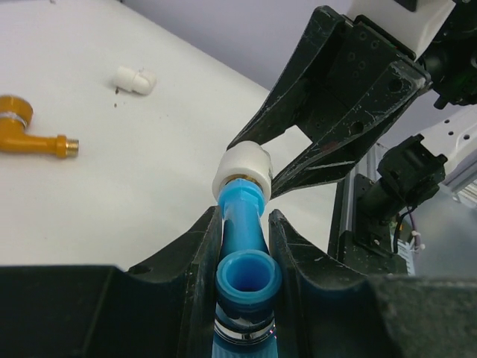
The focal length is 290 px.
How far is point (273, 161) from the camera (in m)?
0.531
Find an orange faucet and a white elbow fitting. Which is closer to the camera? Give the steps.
Orange faucet: at (16, 110), depth ≈ 33.3 cm
White elbow fitting: at (244, 160), depth ≈ 17.9 cm
Comparison: 17.9 < 33.3
Closer: white elbow fitting
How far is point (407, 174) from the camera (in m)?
0.435
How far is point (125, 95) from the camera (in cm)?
48.6
